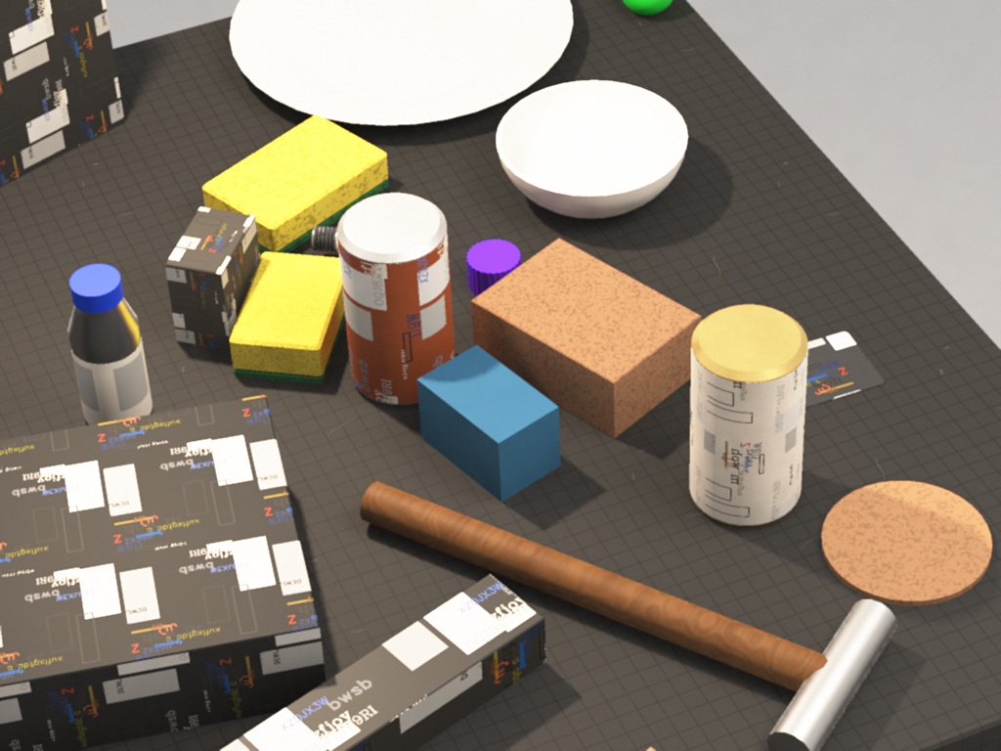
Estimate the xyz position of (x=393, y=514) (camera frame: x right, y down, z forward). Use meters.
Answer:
(-0.063, 0.081, 1.583)

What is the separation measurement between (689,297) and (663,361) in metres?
0.11

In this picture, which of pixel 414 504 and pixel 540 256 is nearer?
pixel 414 504

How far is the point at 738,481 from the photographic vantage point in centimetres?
156.5

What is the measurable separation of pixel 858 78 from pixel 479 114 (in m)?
1.68

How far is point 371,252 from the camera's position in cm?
160.5

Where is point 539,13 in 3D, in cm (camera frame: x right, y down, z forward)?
(2.8, -26.4, 197.5)

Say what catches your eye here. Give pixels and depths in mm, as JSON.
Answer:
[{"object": "box", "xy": [587, 335], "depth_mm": 1656}]

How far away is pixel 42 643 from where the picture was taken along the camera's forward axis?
1460 millimetres

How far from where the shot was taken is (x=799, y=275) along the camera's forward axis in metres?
1.76

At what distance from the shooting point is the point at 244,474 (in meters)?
1.55

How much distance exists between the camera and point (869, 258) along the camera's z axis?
5.820 ft

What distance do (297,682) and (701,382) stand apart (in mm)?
283

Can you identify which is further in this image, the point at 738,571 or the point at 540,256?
the point at 540,256

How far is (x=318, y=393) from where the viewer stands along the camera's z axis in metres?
1.70

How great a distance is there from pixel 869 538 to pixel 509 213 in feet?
1.25

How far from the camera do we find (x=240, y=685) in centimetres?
147.9

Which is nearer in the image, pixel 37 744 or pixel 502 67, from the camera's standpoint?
pixel 37 744
